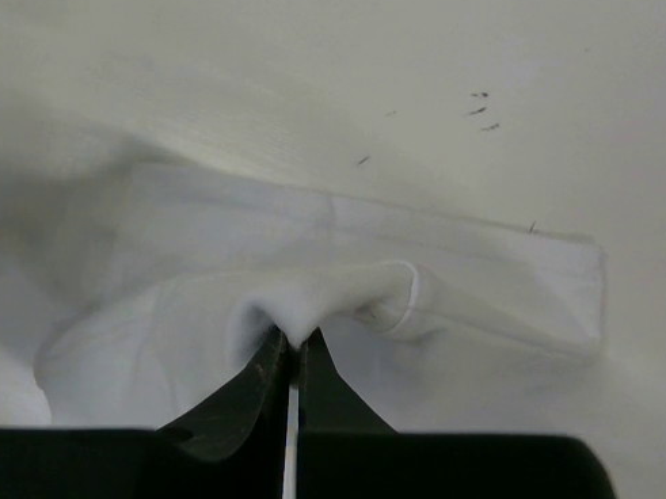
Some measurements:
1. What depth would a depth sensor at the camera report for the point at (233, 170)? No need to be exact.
Roughly 36 cm.
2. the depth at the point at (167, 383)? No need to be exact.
35 cm, roughly.
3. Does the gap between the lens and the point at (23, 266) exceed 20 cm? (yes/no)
yes
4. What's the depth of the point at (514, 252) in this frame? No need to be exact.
It's about 34 cm away.
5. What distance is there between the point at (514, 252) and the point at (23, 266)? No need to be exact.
Roughly 33 cm in a straight line.
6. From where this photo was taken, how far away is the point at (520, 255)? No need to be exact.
Somewhere near 34 cm.
